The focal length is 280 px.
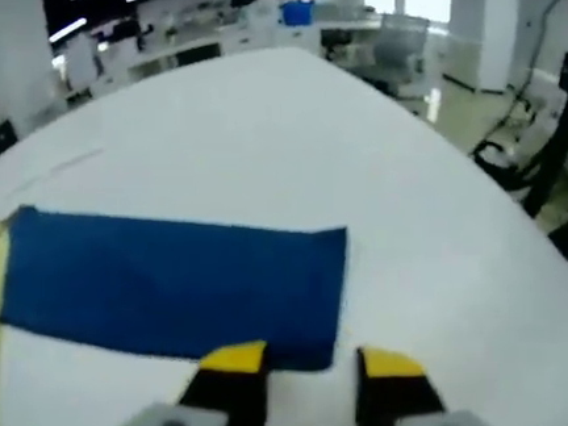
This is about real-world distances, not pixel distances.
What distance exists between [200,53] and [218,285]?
3290 millimetres

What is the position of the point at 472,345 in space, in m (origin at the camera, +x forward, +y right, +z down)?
(0.106, 0.096, 0.069)

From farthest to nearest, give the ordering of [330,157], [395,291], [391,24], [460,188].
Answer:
1. [391,24]
2. [330,157]
3. [460,188]
4. [395,291]

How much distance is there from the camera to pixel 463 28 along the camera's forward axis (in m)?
2.53

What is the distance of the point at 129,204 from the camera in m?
0.24

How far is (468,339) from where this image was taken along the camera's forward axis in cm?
10.9

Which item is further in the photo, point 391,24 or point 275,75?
point 391,24

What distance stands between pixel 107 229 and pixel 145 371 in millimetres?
141

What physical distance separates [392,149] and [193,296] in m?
0.22

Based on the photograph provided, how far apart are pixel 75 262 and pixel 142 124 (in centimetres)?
30.9

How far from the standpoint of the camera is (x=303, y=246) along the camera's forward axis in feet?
0.56

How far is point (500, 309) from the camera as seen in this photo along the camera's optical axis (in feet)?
0.38

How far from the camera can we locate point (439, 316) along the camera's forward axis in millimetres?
124

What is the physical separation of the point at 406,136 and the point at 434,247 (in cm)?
16.0

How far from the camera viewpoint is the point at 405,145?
25.6cm

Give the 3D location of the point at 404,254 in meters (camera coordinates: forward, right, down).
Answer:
(0.158, 0.074, 0.026)

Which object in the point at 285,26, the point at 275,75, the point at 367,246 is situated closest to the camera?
the point at 367,246

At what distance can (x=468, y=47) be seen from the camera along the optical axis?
2438 mm

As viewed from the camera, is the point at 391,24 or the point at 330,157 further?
the point at 391,24

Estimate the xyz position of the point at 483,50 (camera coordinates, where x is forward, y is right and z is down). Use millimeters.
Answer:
(2365, 2464, -2107)

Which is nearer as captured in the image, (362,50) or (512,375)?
(512,375)

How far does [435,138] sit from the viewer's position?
0.26 meters

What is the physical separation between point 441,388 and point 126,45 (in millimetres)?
2652
